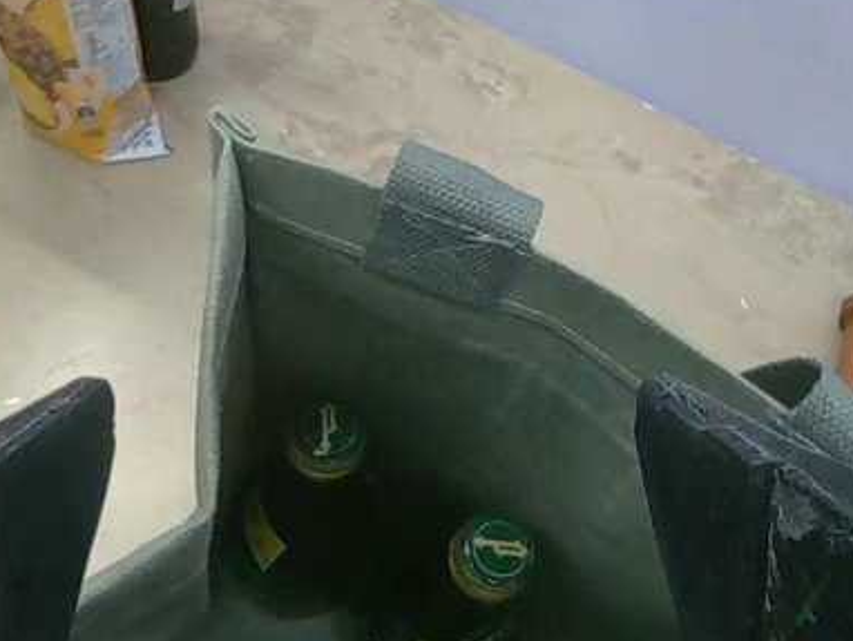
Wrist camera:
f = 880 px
Before the grasp: does the green cap at pixel column 329, row 434 fit within a 0.01m grip aperture? Return a boolean.

false

